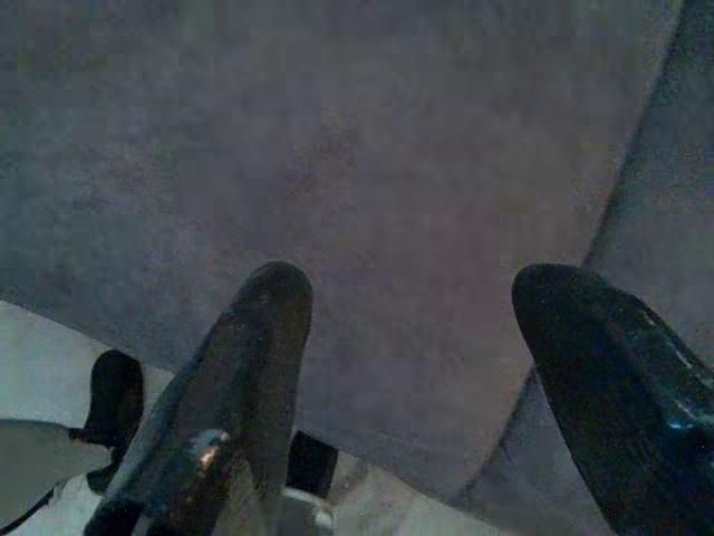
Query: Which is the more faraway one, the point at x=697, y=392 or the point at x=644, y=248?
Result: point at x=644, y=248
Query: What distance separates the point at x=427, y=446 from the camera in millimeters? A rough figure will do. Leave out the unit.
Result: 250
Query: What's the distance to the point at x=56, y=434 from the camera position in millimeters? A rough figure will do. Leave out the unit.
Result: 492
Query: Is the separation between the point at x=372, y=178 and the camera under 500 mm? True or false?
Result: True
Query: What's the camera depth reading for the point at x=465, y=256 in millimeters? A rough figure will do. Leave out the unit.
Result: 233
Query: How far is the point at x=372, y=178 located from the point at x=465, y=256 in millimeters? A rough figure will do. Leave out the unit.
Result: 63
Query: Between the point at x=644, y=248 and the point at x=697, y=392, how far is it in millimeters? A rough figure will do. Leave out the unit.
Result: 223
